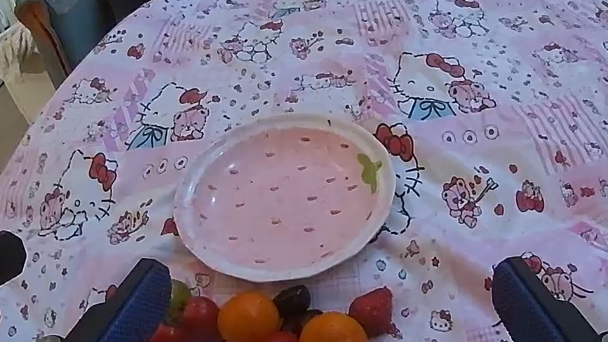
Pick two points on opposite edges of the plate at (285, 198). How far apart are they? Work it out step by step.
Physical size ≈ 19.6 cm
Edge pixels: (175, 222), (394, 171)
Apparent size = √((394 − 175)² + (222 − 171)²) = 225 px
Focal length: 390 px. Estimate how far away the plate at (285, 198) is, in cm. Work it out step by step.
Depth = focal length × physical size ÷ apparent size = 390 × 19.6 ÷ 225 = 34.0 cm
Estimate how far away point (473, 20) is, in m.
0.551
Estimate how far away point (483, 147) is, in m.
0.354
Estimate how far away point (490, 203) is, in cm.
31.0
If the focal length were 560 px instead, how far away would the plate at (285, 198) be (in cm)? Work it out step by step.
Depth = focal length × physical size ÷ apparent size = 560 × 19.6 ÷ 225 = 48.8 cm
